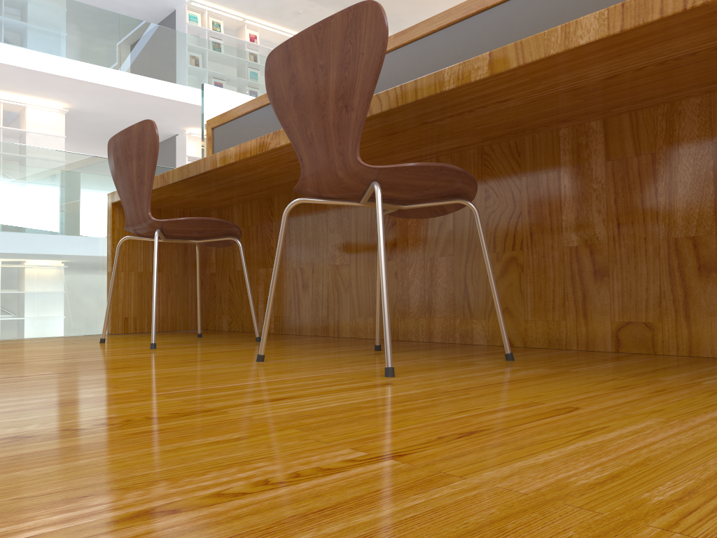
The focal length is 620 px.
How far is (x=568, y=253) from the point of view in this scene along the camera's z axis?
1.55 metres

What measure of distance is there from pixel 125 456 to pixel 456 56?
1.65 metres

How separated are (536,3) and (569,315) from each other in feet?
2.78

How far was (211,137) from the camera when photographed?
3013 mm

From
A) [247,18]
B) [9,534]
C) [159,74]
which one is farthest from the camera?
[247,18]

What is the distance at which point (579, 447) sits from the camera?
55 centimetres

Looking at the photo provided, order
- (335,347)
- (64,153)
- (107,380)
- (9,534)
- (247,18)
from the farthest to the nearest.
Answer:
(247,18)
(64,153)
(335,347)
(107,380)
(9,534)

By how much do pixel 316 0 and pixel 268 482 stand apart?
10039 mm

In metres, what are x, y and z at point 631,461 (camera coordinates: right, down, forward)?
(0.22, 0.16, 0.50)

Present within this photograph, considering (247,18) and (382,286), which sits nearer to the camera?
(382,286)

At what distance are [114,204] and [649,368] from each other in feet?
7.33

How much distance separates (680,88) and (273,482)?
3.99 feet

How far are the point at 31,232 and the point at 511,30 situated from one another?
6.39 feet

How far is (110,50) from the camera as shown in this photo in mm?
7641

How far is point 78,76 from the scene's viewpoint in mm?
7262

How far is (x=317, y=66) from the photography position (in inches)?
48.8

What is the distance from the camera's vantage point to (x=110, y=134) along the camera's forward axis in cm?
964

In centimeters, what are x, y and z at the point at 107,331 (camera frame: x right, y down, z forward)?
(-107, 27, 265)

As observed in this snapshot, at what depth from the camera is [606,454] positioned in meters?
0.53

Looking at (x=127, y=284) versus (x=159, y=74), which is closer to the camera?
(x=127, y=284)

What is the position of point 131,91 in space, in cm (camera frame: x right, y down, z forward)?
(-282, -220, 771)

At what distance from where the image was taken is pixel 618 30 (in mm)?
1003
